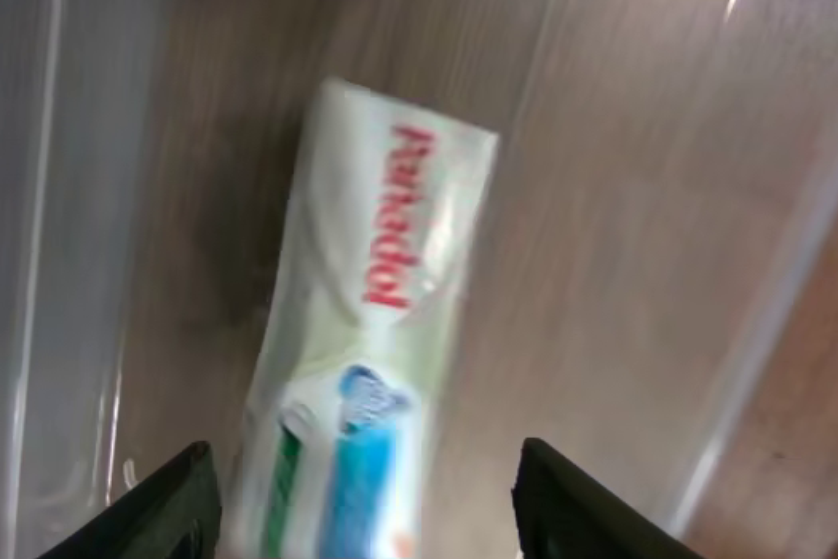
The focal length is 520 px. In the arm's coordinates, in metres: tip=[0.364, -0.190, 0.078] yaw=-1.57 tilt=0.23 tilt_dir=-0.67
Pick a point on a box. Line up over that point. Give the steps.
Box: at (371, 315)
Where the gripper would land: (344, 360)
Error right in the image ≈ 0.007 m
Error up in the image ≈ 0.012 m
Image right, in the arm's axes = (cos(yaw), sin(yaw)) = (cos(-1.57), sin(-1.57)) = (0.001, -1.000)
Image up, in the arm's axes = (-sin(yaw), cos(yaw)) = (1.000, 0.001)
Move = error right × image right + error up × image up = 0.007 × (0.001, -1.000) + 0.012 × (1.000, 0.001) = (0.012, -0.007) m
Goal = tip + move = (0.364, -0.190) + (0.012, -0.007) = (0.376, -0.197) m
Distance to move = √(0.012² + (-0.007)²) = 0.014 m
Lined up before the move (within 0.02 m)? 0.014 < 0.02, so yes
